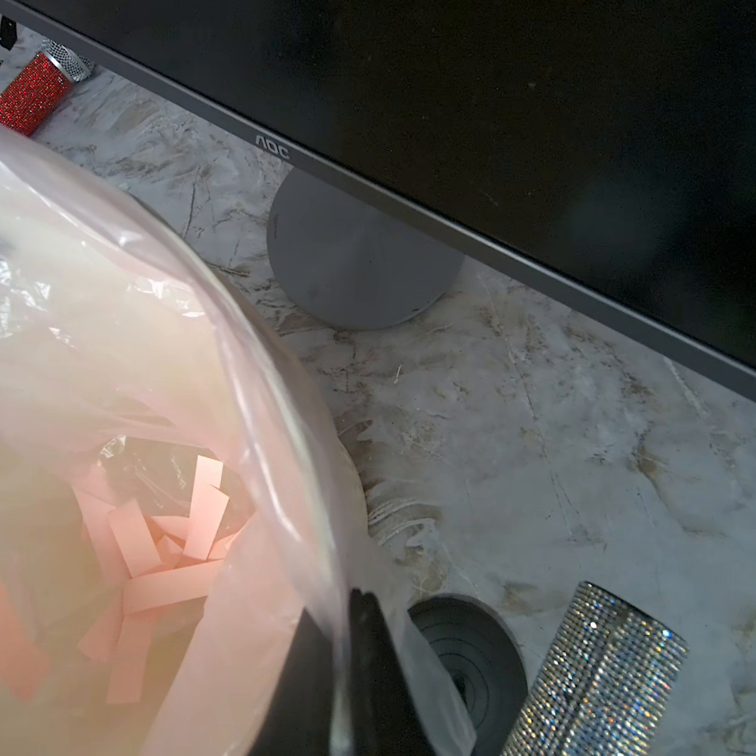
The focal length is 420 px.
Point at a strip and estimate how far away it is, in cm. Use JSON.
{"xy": [126, 521], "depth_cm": 30.3}
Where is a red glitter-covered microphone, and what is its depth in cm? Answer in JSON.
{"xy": [30, 98], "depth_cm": 48.1}
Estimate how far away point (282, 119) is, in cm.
21.0
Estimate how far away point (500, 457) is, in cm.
36.5
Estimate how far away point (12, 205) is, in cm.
12.6
